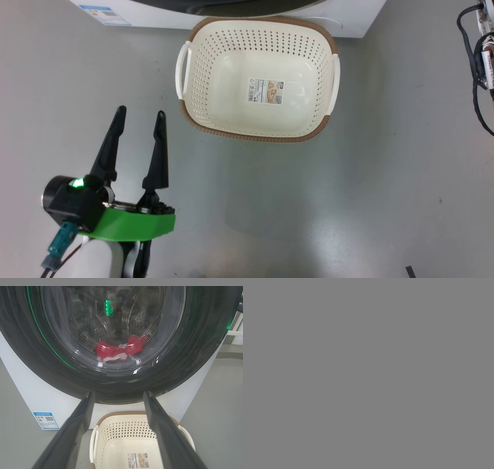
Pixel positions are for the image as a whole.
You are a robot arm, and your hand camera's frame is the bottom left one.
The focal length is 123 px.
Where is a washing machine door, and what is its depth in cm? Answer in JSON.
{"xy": [20, 352], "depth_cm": 25.8}
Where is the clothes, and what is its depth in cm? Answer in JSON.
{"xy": [111, 351], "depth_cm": 38.0}
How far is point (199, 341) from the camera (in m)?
0.27
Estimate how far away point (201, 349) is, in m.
0.27
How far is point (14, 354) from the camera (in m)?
0.30
